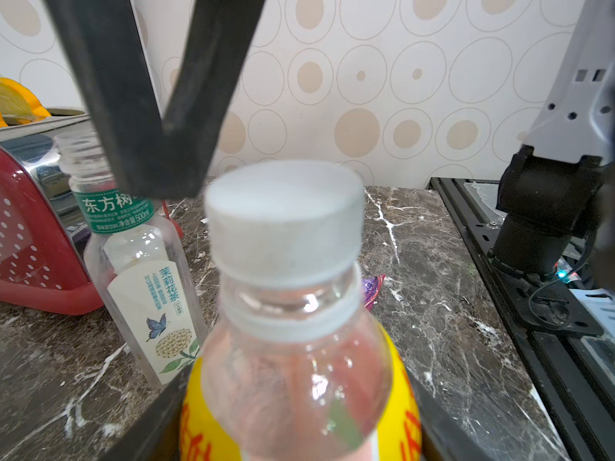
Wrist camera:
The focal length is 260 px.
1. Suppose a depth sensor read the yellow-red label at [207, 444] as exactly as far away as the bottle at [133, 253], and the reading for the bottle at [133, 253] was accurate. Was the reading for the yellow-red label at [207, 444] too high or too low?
Too high.
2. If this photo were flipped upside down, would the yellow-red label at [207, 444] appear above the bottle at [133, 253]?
Yes.
